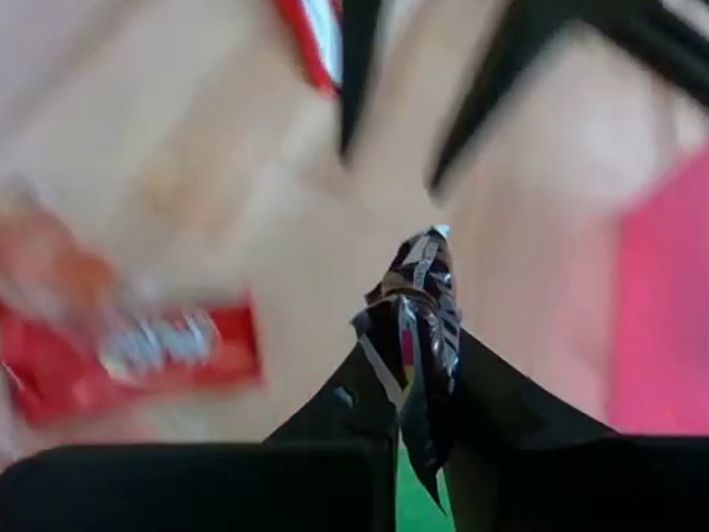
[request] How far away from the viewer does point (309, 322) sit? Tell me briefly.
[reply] Maybe 0.199 m.
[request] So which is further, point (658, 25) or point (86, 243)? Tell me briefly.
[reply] Point (658, 25) is deeper.
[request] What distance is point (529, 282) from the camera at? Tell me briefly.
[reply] It's about 0.252 m away.
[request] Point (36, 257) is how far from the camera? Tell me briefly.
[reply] 0.164 m.
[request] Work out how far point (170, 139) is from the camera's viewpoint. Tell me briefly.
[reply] It's about 0.209 m away.
